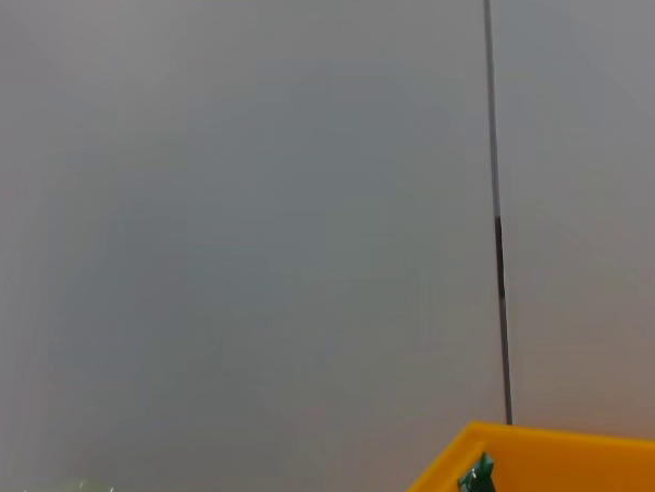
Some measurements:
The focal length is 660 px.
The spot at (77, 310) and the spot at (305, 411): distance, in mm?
Around 177 mm, point to point.
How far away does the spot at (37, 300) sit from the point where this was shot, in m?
Around 0.467 m.
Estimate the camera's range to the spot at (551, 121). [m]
0.325 m.
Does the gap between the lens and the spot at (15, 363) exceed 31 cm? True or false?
true
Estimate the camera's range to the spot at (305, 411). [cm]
39.3 cm.
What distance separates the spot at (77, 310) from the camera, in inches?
Depth: 17.9 in.
